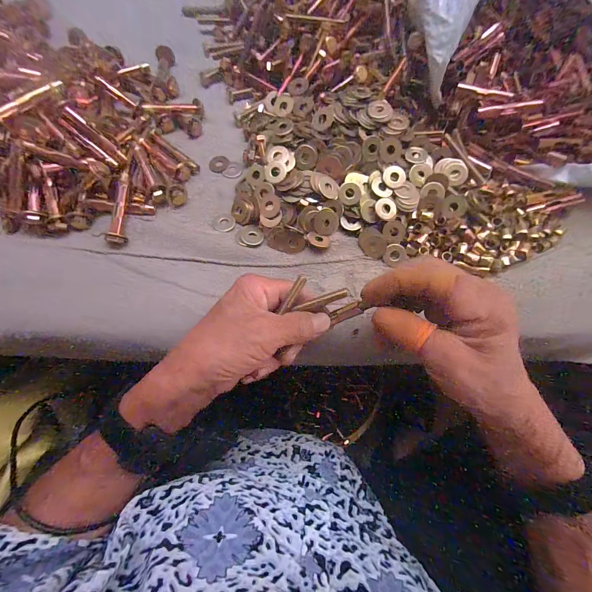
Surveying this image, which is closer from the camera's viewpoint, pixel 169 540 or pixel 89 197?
pixel 169 540

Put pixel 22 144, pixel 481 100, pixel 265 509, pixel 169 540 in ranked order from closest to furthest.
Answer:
pixel 169 540
pixel 265 509
pixel 22 144
pixel 481 100

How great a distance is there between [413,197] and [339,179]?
0.230 ft

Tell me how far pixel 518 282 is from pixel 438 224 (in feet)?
0.290

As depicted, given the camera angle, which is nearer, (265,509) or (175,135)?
(265,509)

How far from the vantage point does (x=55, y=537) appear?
0.192 m

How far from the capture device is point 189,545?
187 millimetres

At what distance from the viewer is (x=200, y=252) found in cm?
27.7

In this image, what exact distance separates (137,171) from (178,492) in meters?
0.280

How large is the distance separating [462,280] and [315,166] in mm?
167

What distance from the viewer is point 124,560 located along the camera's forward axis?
18.5 centimetres

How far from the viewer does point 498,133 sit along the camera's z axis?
0.281 m

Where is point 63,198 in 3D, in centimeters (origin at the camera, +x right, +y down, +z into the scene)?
(-20.6, -8.6, 26.5)

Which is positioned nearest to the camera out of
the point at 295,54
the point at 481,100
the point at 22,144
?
the point at 22,144

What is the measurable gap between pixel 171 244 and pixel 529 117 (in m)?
0.342

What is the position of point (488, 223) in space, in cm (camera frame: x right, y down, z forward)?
(17.6, -6.6, 27.3)

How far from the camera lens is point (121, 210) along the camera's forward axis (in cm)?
27.1

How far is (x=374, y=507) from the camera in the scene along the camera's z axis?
0.941 ft

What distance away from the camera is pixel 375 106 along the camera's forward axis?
27.5 cm

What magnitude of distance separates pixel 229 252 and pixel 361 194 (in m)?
0.134

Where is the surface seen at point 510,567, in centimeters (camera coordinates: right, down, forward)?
(16.8, 21.3, 23.4)

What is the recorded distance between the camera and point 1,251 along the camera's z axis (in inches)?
10.59
